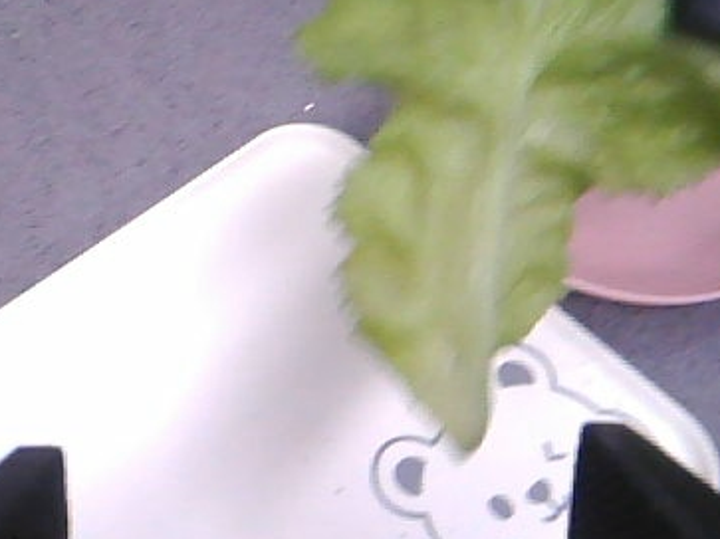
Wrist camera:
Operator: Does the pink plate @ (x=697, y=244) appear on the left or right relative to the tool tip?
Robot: right
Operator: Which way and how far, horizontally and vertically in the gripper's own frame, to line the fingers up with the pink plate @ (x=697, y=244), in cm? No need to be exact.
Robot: right 20 / down 10
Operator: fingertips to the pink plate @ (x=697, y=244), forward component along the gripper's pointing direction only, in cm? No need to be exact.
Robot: 35
